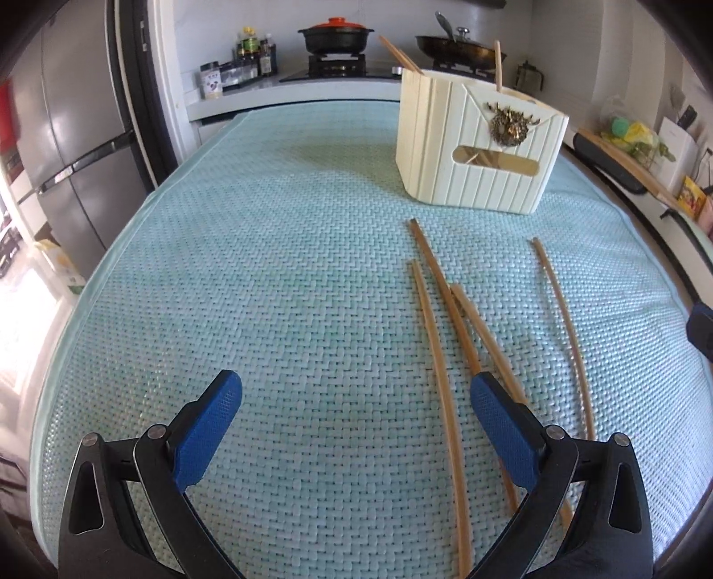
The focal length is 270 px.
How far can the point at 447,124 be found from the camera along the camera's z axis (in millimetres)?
186

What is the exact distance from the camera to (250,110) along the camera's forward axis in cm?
55.0

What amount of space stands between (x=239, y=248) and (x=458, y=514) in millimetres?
237

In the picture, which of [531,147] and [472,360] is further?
[531,147]

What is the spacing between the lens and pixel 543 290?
186 millimetres

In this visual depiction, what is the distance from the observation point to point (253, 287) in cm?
18.6

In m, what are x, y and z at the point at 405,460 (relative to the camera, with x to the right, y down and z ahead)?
(0.025, 0.081, 0.116)

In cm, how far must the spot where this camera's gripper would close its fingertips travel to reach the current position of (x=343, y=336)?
3.4

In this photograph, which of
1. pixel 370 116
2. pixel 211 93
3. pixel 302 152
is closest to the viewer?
pixel 302 152

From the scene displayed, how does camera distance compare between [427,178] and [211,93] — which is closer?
[427,178]

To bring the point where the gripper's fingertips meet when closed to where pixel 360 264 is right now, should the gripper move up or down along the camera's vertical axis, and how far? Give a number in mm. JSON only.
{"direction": "up", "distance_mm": 57}

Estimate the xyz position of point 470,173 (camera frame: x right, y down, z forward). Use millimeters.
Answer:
(107, -112, 221)

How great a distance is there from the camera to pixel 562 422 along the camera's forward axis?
4.61 inches

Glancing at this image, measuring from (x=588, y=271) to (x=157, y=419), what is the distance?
0.369m

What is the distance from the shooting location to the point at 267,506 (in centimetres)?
9.9

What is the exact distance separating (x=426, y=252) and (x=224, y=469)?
7.72 inches

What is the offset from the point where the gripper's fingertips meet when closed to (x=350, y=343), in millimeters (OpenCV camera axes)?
(-2, -7, 28)

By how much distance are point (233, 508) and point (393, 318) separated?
0.144m

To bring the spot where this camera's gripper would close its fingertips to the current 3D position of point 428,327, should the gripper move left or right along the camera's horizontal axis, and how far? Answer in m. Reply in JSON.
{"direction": "right", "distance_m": 0.045}

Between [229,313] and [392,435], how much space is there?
5.02 inches

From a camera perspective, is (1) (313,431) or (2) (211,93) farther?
(2) (211,93)

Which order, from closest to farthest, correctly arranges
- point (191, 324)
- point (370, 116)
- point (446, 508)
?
point (446, 508)
point (191, 324)
point (370, 116)

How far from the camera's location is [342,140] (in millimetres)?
367

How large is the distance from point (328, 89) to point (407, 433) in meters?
0.691

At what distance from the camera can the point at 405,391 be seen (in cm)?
14.0

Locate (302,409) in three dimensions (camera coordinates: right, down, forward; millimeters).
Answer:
(-27, 59, 133)

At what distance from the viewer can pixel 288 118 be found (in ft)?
1.536
